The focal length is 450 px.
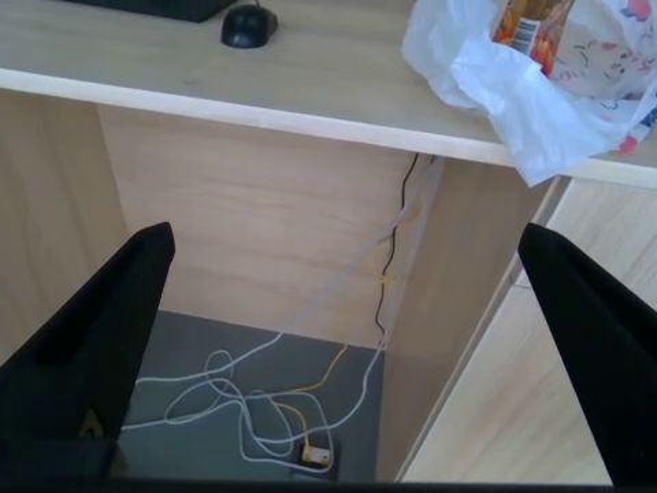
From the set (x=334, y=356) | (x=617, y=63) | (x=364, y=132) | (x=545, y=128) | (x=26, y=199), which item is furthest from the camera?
(x=334, y=356)

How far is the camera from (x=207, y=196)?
1.074 metres

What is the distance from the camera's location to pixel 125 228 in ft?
3.818

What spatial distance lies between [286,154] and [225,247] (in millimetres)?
332

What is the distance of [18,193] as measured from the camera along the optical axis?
2.609 ft

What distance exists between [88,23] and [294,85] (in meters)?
0.276

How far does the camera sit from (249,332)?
133.6 centimetres

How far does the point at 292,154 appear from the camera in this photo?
3.184 feet

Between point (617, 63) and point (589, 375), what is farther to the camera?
point (617, 63)

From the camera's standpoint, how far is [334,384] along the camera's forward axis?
1.242 metres

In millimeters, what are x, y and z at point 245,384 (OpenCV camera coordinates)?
(-222, 375, 1231)

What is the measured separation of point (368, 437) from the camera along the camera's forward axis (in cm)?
115.7

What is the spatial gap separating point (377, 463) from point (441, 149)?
952 millimetres

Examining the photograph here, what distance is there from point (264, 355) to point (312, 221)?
45.3cm

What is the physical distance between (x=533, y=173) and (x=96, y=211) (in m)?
0.974

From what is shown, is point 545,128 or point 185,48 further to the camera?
point 185,48

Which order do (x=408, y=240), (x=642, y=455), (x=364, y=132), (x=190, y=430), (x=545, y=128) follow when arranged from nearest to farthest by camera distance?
(x=642, y=455) → (x=545, y=128) → (x=364, y=132) → (x=408, y=240) → (x=190, y=430)

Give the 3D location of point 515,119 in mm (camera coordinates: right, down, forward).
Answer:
(134, -91, 327)

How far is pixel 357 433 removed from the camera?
1.160m

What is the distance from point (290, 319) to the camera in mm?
1313

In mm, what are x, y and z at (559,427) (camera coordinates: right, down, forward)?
(323, 254, 634)

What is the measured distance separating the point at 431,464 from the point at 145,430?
74.5 cm

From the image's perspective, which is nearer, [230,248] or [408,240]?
[408,240]
